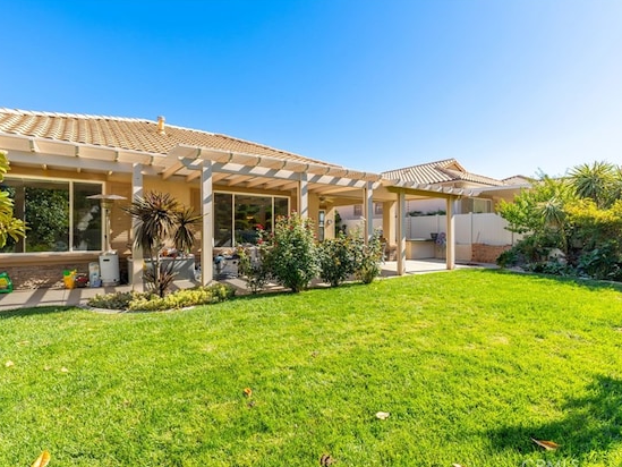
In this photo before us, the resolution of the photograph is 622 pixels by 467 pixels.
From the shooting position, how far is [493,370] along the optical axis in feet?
12.0

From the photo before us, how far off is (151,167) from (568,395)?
9.60 m

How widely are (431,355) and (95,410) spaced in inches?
148

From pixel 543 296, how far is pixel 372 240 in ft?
14.9

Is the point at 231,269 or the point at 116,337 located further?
the point at 231,269

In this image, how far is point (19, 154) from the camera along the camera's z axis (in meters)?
7.24

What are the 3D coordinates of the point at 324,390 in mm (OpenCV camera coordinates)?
(151, 1659, 3355)

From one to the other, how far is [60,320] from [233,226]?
7039 millimetres

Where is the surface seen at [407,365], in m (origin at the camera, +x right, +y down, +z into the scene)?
(1.20, 1.63, 3.85)

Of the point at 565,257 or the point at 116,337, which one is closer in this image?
the point at 116,337

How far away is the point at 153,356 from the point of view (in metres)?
4.33

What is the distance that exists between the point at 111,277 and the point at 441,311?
906cm

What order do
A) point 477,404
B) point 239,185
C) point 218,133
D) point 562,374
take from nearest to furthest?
point 477,404 < point 562,374 < point 239,185 < point 218,133

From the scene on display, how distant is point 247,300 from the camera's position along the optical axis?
289 inches

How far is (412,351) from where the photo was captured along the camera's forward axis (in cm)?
425

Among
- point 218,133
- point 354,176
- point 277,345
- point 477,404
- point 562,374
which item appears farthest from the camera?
point 218,133

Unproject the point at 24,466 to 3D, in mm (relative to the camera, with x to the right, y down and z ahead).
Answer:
(-2071, 1688, 2430)

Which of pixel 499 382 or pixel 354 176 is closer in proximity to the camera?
pixel 499 382

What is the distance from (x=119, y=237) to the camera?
1053 centimetres

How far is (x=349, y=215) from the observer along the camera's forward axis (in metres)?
28.8

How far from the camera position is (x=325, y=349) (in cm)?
444

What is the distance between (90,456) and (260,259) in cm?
577

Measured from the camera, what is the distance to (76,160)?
7822 mm
